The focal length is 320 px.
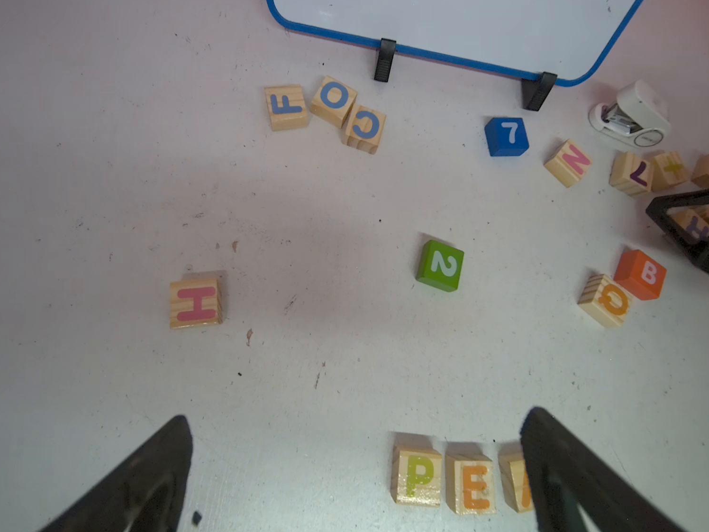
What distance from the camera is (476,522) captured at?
0.752 ft

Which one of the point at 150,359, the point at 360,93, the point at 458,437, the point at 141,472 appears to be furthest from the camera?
the point at 360,93

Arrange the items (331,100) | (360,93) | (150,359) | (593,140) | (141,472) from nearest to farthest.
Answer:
(141,472)
(150,359)
(331,100)
(360,93)
(593,140)

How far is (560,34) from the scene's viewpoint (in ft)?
0.890

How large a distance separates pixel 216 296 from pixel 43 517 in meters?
0.151

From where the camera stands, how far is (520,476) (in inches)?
8.95

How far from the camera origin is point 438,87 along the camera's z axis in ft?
0.985

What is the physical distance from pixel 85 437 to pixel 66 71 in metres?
0.255

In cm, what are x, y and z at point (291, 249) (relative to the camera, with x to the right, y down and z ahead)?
(-4.9, -1.3, 24.3)

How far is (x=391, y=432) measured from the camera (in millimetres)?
230

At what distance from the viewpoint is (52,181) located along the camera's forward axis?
0.220 metres

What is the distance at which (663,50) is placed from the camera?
1.214ft

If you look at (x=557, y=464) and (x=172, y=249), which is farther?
(x=172, y=249)

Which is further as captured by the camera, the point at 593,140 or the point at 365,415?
the point at 593,140

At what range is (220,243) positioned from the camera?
0.767ft

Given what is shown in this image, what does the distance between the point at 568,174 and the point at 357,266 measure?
211 millimetres

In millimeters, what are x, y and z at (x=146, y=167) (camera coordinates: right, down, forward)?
(-159, -71, 235)

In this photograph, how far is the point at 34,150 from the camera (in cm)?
22.2

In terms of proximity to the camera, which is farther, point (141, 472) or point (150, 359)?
point (150, 359)

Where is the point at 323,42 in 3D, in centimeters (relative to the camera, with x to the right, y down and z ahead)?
(-2.9, -19.4, 28.7)

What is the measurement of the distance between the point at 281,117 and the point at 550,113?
265mm

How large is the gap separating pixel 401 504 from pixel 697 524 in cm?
24.0
